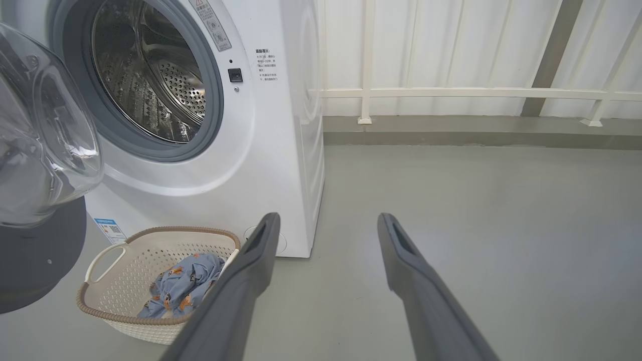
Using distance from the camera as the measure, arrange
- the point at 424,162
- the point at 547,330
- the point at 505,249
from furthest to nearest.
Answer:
the point at 424,162 → the point at 505,249 → the point at 547,330

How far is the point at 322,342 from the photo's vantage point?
1.543 feet

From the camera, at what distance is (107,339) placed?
1.627 feet

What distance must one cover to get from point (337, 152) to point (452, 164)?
0.487 metres

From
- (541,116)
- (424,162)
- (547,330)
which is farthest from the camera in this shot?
(541,116)

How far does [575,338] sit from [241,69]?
2.532 ft

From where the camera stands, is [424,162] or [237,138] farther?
[424,162]

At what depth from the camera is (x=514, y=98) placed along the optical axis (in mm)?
1209

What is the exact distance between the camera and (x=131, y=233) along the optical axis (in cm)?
64.3

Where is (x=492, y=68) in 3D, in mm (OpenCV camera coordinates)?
(757, -485, 1056)

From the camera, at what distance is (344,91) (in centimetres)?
118.3

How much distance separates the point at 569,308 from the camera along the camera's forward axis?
0.481 m

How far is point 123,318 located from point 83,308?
0.088m

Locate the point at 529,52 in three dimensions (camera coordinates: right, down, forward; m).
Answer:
(0.914, -0.550, 1.031)

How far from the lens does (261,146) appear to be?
1.492 feet

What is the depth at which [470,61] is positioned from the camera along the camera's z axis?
1.088 meters

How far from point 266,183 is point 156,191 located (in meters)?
0.266

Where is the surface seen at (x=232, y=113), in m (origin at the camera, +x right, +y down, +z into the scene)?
(-0.153, -0.119, 0.444)

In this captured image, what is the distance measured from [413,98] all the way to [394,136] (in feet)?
0.854

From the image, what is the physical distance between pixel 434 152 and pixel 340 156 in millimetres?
420

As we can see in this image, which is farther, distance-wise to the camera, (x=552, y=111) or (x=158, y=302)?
(x=552, y=111)

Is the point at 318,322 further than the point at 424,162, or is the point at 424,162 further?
the point at 424,162

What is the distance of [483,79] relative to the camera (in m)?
1.118
